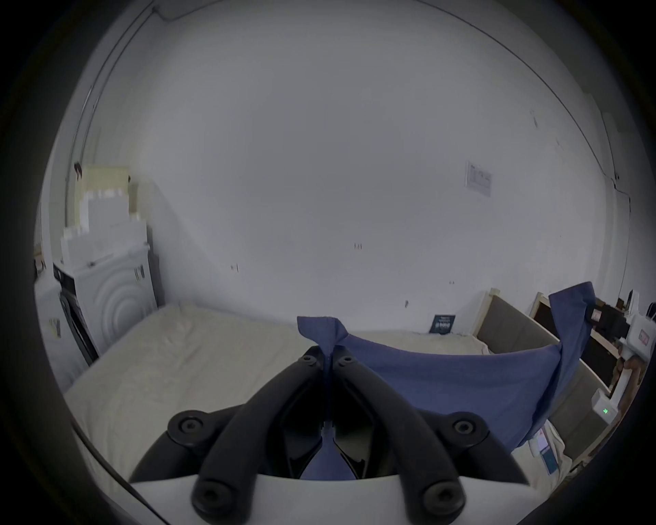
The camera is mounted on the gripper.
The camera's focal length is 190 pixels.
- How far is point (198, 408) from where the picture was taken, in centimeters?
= 41.4
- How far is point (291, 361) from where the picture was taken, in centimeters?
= 75.0
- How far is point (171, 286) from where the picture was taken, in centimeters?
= 104.1
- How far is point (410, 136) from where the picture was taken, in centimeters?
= 78.9
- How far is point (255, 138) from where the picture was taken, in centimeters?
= 80.3
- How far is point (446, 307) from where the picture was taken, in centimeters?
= 104.7
